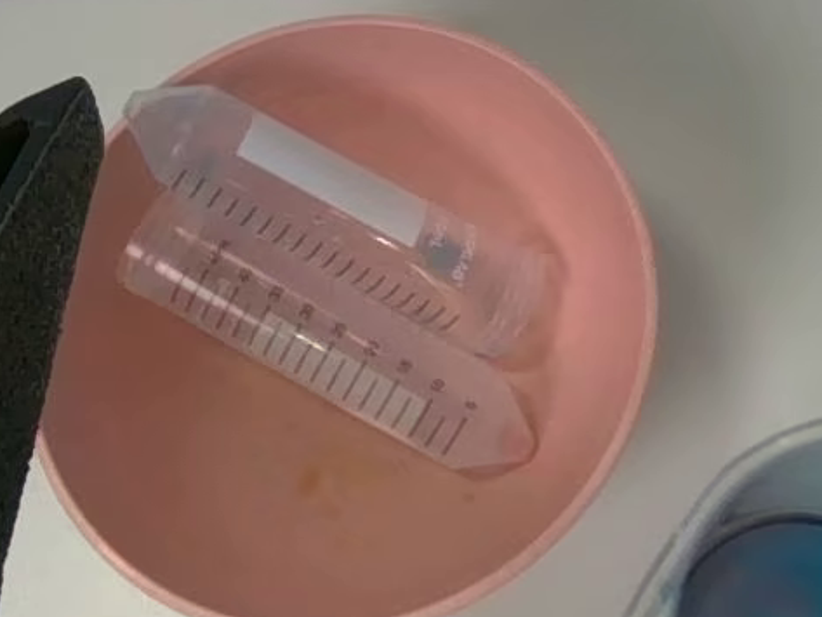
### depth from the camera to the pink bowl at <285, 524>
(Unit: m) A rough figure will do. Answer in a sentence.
The pink bowl at <285, 524> is at a depth of 0.29 metres.

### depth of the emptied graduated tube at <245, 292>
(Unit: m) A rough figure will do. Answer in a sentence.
The emptied graduated tube at <245, 292> is at a depth of 0.29 metres.

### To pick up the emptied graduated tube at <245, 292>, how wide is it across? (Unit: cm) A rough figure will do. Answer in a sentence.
The real width of the emptied graduated tube at <245, 292> is roughly 3 centimetres.

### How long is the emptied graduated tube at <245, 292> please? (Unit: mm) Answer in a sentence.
Physically, the emptied graduated tube at <245, 292> is about 116 millimetres in length.

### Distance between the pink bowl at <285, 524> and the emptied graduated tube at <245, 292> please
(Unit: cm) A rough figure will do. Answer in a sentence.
The direct distance between the pink bowl at <285, 524> and the emptied graduated tube at <245, 292> works out to 6 centimetres.

